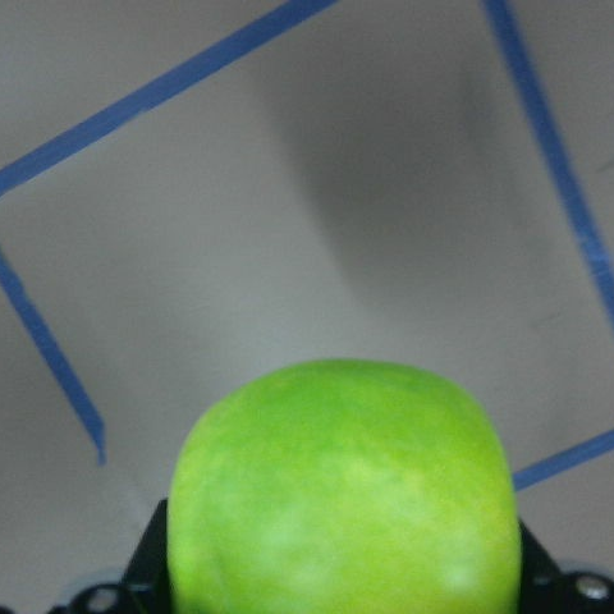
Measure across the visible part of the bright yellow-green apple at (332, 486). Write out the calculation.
Actual size ≈ 7.5 cm
Endpoints: (172, 486), (511, 486)
Size in pixels = 511 − 172 = 339 px
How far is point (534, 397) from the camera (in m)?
0.28
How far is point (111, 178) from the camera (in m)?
0.26
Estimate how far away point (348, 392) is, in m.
0.13
